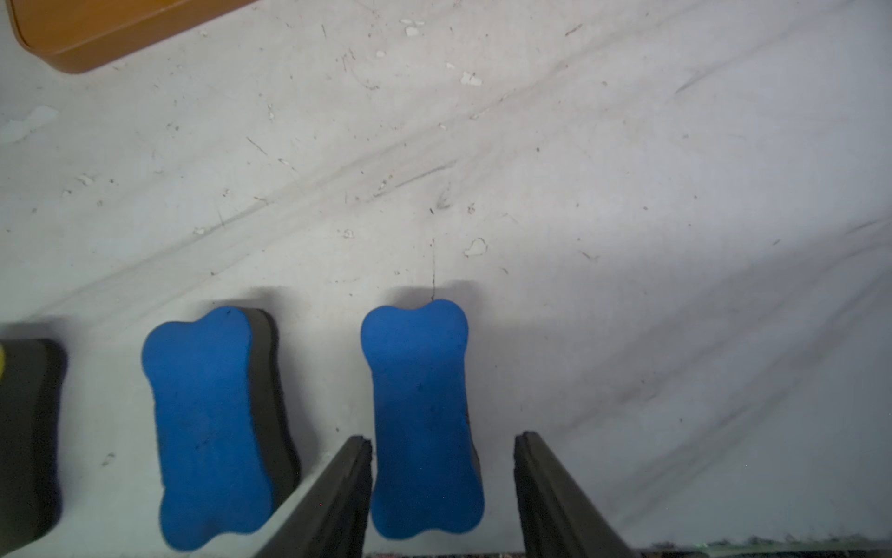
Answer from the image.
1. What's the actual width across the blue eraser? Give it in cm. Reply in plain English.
The width of the blue eraser is 3.1 cm.
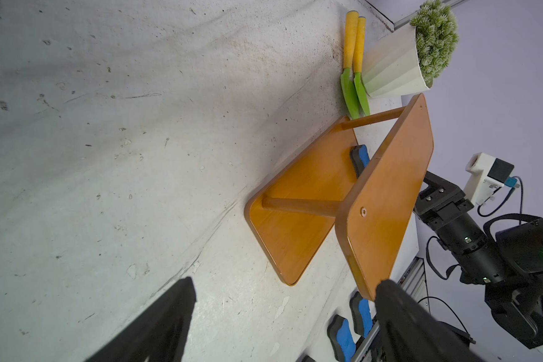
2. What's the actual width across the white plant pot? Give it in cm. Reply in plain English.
The width of the white plant pot is 11.3 cm.
